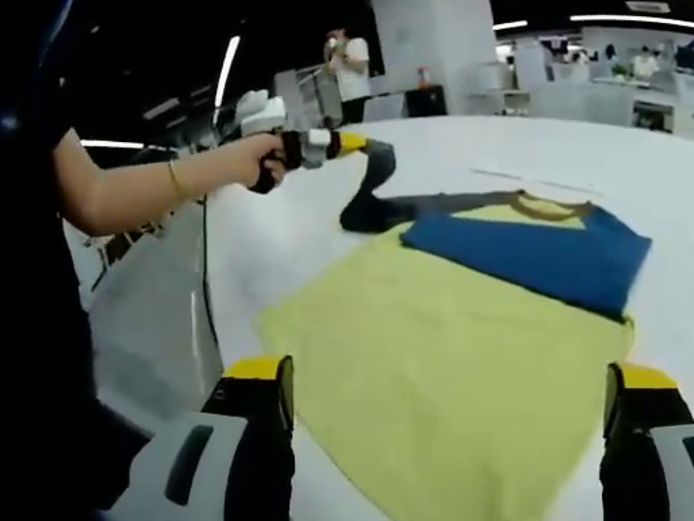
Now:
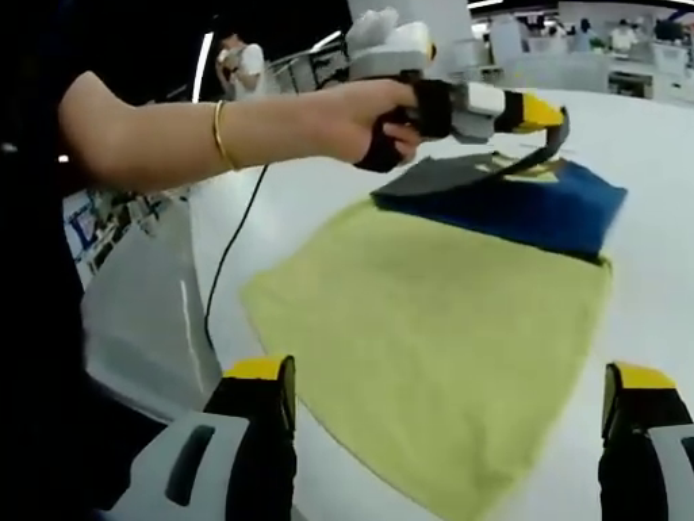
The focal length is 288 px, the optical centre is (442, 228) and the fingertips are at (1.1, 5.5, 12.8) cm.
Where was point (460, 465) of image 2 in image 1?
[472, 514]
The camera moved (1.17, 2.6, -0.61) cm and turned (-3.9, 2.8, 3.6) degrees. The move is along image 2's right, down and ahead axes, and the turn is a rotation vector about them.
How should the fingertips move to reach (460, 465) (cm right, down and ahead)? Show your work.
Same point in image 1: (472, 514)
Lens distortion: too large to triangulate
Depth by eye ~ 13.0 cm
Right of the camera ~ 1.1 cm
Down from the camera ~ 14.3 cm
Offset = (right, down, depth) - fingertips = (1.1, 14.3, 13.0) - (1.1, 5.5, 12.8) = (0.0, 8.8, 0.2) cm
Between the fingers? no
